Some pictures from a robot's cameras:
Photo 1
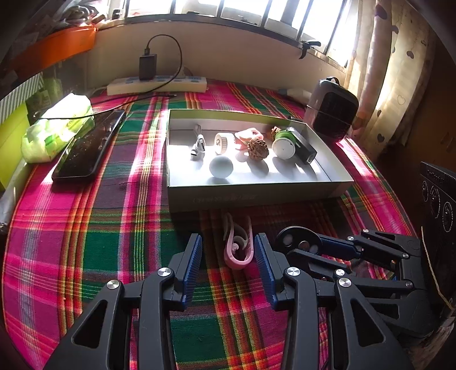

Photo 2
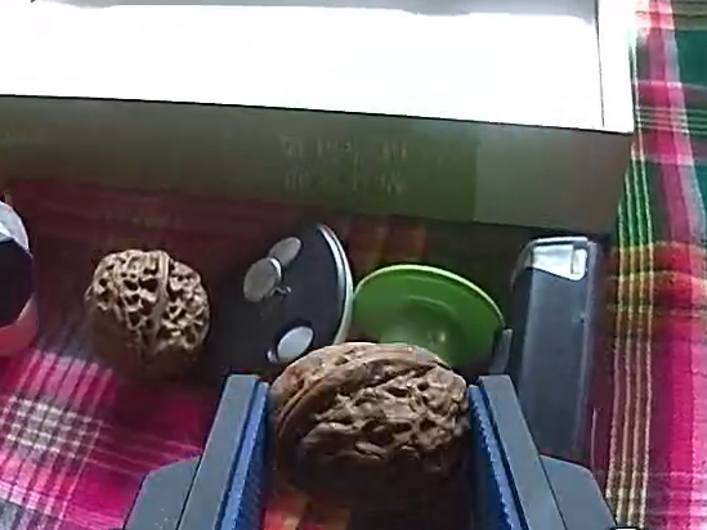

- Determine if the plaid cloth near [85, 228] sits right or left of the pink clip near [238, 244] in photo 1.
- Left.
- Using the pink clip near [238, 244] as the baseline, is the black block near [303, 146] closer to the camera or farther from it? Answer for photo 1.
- Farther.
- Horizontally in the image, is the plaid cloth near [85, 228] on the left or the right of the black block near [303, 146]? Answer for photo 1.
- Left.
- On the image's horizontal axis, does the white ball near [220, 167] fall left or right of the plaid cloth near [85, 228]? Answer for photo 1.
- Right.
